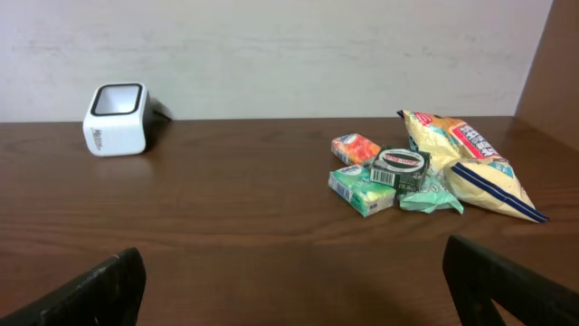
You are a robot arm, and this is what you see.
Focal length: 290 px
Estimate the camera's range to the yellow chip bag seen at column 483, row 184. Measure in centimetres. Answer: Its depth is about 34.1 centimetres.
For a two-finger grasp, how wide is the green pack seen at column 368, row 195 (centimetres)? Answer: That'd be about 4.1 centimetres.
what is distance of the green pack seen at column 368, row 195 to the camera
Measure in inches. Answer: Somewhere near 14.1 inches.
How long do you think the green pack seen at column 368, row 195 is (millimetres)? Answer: Around 77 millimetres long.
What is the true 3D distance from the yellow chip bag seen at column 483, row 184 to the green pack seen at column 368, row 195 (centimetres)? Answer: Straight line: 13.3 centimetres.
